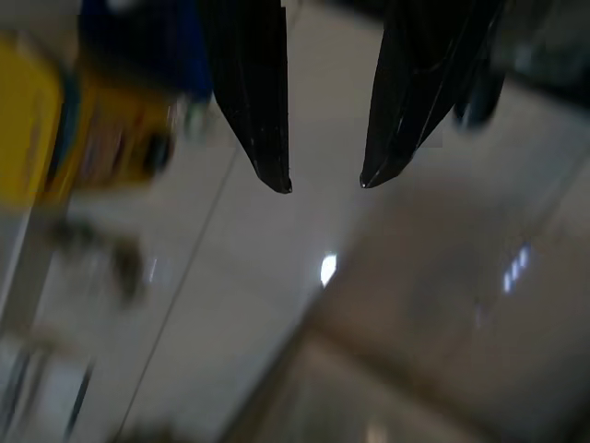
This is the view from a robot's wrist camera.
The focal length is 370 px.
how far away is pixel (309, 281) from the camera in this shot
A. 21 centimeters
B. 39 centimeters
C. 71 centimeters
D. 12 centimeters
C
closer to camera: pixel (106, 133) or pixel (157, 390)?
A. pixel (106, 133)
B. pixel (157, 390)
A
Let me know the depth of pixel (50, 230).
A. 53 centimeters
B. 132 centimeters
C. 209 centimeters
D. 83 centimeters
D
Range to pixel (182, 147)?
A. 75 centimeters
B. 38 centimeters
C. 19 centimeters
A
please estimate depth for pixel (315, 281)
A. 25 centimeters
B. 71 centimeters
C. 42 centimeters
B
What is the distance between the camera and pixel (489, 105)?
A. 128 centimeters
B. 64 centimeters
B
